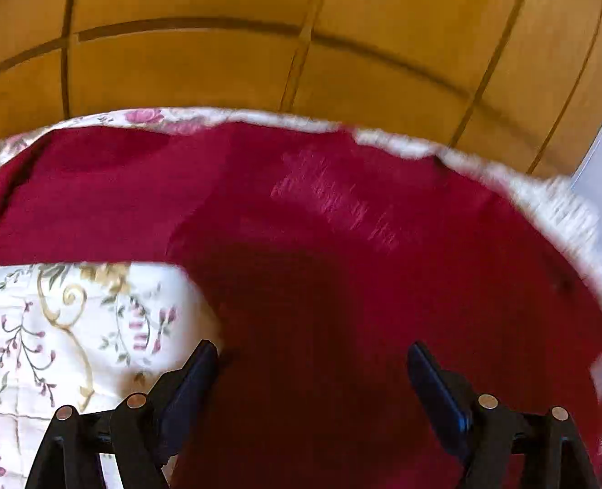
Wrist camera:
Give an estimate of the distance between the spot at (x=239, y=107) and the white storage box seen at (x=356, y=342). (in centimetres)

not in frame

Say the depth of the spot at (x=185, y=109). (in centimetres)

35.5

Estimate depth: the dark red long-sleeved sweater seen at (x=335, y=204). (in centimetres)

21.5

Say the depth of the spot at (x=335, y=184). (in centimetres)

23.2

